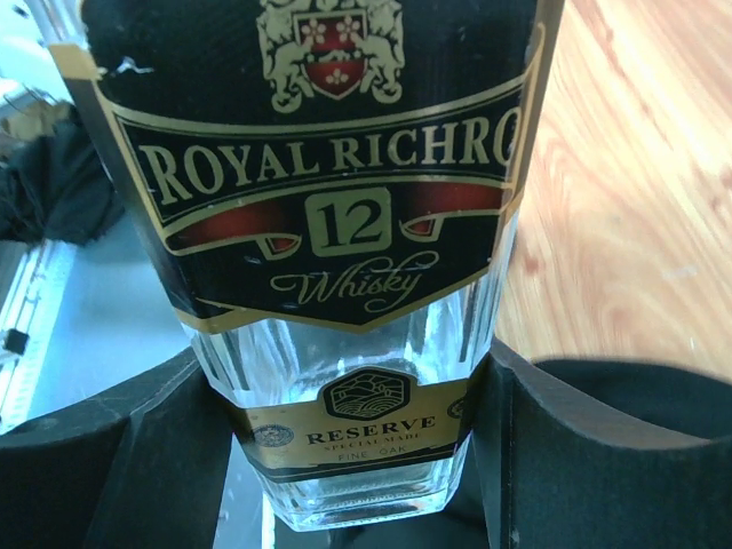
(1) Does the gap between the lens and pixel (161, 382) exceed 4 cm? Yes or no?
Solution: yes
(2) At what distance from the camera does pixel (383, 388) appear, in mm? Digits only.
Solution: 99
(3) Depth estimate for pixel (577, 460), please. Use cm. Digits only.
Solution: 6.4
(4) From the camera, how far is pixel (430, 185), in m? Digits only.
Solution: 0.070
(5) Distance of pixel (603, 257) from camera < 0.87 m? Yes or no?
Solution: yes
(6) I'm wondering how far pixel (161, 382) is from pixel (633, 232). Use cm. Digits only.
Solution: 37.9
